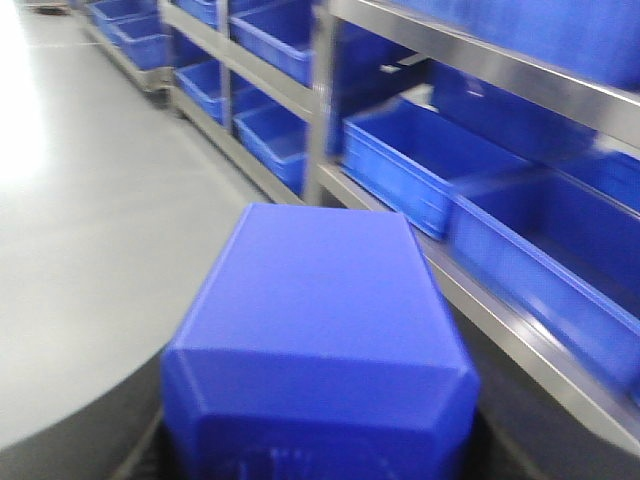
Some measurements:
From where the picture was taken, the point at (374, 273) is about 10 cm away.
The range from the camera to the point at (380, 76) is 157 cm.
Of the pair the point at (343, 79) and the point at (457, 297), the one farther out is the point at (343, 79).
